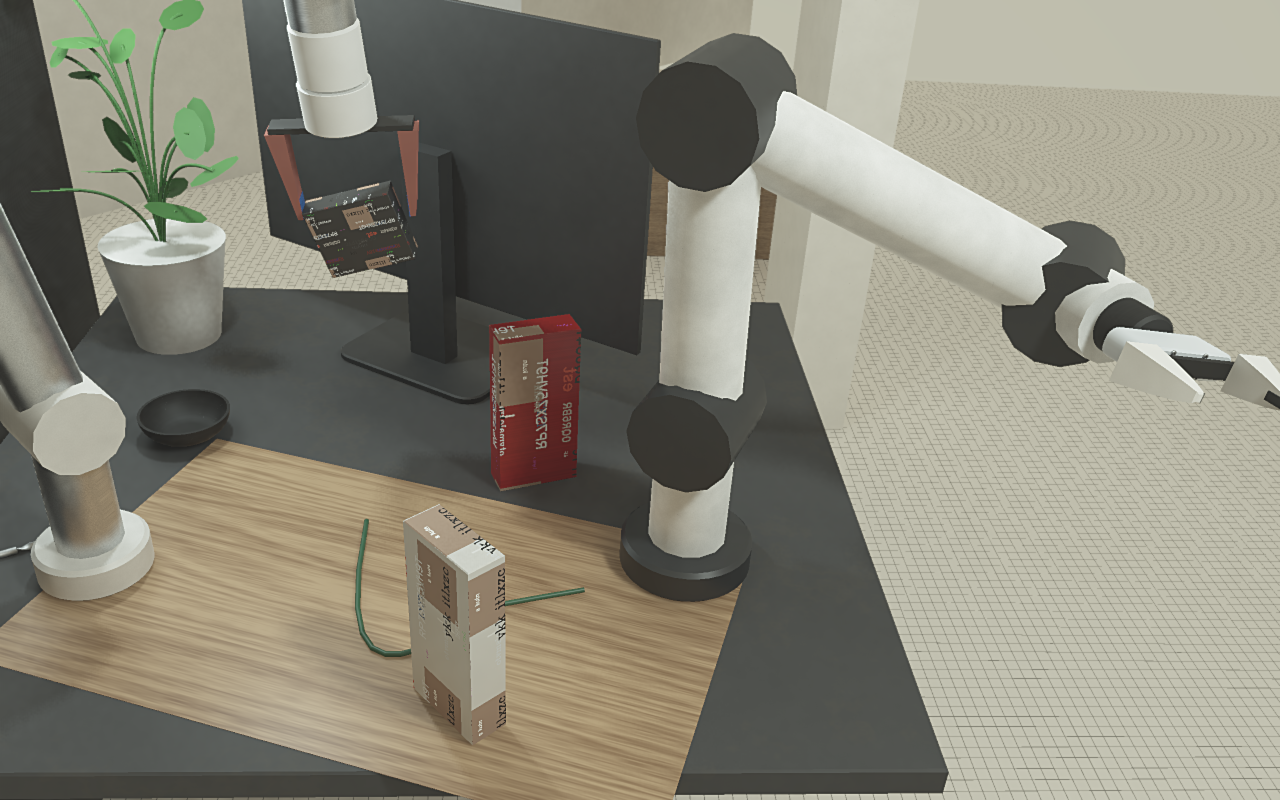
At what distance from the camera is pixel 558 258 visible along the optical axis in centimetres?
128.1

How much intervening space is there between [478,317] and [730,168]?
2.483 feet

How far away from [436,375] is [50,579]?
0.506 m

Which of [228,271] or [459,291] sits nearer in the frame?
[459,291]

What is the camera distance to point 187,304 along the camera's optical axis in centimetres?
137.5

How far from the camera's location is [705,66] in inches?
32.30

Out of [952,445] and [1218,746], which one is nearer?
[1218,746]

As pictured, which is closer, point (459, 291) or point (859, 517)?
point (459, 291)

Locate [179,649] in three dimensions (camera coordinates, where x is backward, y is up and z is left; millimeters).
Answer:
(-977, -217, 401)

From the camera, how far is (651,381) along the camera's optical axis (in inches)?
56.01

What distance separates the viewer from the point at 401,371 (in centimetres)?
138.8

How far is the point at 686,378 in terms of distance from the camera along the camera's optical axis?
0.972 metres

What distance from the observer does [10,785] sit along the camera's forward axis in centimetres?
86.1

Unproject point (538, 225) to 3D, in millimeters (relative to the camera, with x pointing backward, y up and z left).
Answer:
(-1274, 198, 115)

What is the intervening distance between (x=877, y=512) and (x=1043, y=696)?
549 millimetres

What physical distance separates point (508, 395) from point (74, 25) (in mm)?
2766

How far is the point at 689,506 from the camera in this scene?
1.039 meters
